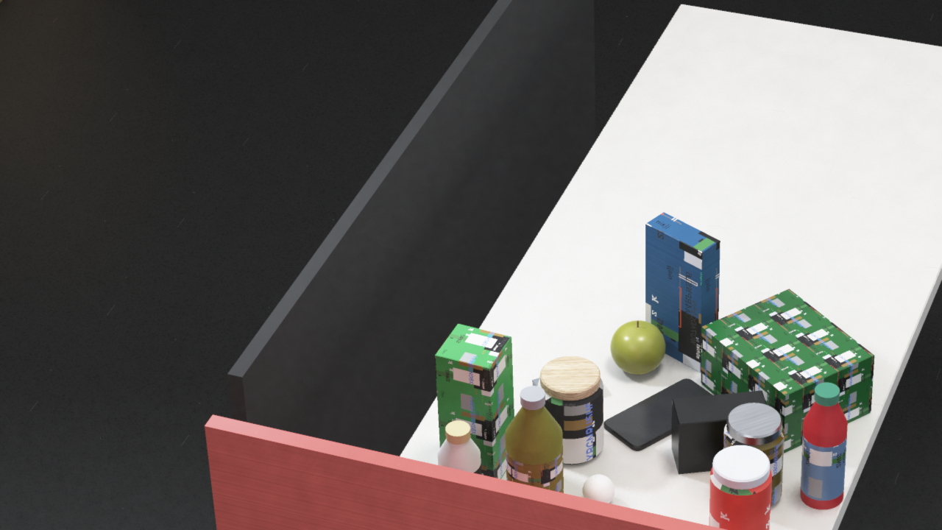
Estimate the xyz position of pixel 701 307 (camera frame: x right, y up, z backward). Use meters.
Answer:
(0.298, -0.055, -3.596)

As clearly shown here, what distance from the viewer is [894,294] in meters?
3.78

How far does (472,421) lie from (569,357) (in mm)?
159

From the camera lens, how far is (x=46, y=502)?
474.5 centimetres

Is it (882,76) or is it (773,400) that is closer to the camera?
(773,400)

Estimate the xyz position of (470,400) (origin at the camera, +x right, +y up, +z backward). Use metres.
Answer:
(0.000, -0.166, -3.414)

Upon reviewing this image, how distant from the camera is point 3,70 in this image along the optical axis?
5.88 metres

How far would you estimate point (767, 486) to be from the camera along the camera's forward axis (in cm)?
329.7

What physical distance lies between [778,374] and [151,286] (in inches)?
78.84

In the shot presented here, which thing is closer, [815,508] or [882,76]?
[815,508]

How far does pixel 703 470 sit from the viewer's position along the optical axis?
349.4 centimetres

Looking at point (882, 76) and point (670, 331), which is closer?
point (670, 331)

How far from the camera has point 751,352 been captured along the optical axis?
353.5 cm

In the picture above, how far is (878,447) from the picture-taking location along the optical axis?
15.701 ft

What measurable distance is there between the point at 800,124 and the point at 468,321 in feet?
1.89

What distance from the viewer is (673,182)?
401.9cm

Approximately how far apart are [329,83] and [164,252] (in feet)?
2.15
